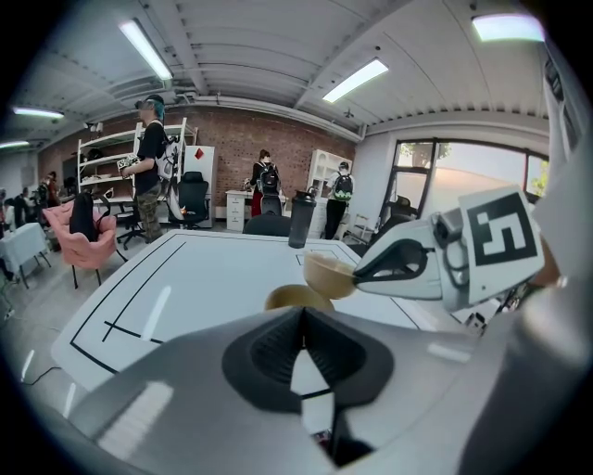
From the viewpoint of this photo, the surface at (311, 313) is ten centimetres away.
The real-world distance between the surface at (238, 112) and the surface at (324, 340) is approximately three hundred eighty centimetres.
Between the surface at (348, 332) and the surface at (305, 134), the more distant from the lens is the surface at (305, 134).
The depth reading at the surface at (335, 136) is three hundred twenty-two centimetres.
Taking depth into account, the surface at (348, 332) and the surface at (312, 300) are twenty centimetres apart.
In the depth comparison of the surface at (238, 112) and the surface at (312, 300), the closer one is the surface at (312, 300).
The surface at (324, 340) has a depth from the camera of eight centimetres.
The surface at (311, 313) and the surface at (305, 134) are three hundred eighty-two centimetres apart.
